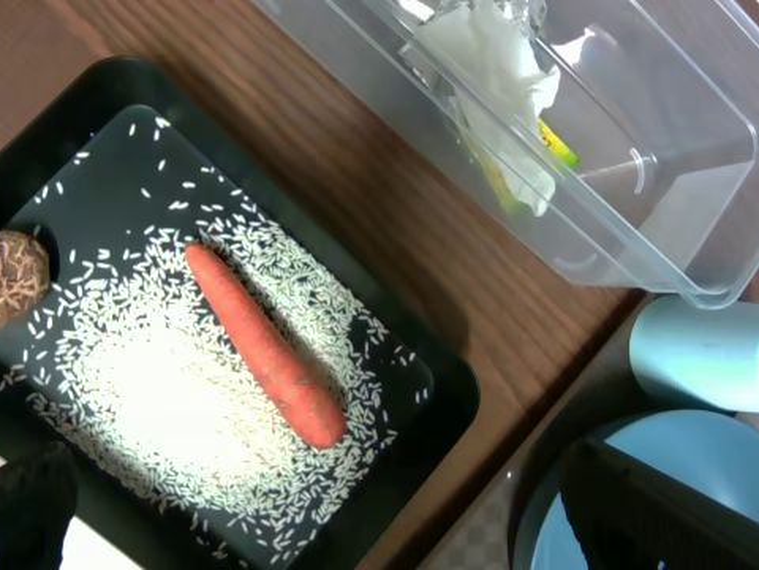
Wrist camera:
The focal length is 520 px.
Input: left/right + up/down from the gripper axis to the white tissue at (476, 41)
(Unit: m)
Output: 0.088 m right, then 0.069 m up.
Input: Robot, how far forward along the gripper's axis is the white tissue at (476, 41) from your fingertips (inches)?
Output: Around 9.7 in.
